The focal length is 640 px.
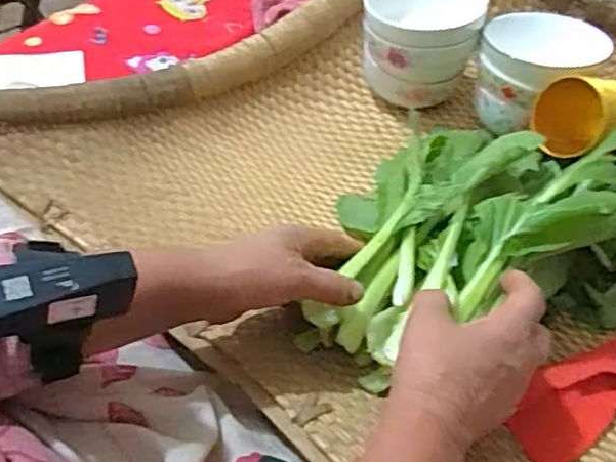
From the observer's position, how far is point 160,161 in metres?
0.618

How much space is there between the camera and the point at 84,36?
90.0 cm

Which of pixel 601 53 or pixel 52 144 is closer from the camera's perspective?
pixel 52 144

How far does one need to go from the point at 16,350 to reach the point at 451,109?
577 mm

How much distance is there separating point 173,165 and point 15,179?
15.4 centimetres

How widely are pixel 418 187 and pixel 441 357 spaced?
20.2 centimetres

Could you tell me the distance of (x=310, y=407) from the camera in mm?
423

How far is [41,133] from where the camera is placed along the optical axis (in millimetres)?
545

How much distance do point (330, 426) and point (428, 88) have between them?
1.420ft

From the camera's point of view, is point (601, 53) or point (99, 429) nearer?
point (99, 429)

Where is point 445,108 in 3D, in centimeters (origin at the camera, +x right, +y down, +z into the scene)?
(16.3, -14.6, 76.3)

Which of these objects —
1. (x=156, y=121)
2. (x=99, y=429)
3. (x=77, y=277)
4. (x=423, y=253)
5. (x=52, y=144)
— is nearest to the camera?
(x=77, y=277)

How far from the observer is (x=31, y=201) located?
1.652ft

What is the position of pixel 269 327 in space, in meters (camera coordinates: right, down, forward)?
(-0.029, 0.073, 0.480)

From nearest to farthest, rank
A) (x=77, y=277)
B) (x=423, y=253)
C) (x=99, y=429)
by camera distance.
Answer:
(x=77, y=277)
(x=99, y=429)
(x=423, y=253)

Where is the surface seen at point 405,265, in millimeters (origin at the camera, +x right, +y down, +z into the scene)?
(75, 27, 491)

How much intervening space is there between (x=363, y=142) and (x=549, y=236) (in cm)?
31.8

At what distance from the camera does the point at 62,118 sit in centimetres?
56.3

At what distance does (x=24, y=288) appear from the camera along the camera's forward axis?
0.299 metres

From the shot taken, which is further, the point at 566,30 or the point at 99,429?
the point at 566,30

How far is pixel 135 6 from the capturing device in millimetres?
969

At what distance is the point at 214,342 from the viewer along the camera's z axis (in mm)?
458

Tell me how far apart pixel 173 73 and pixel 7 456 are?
16.53 inches
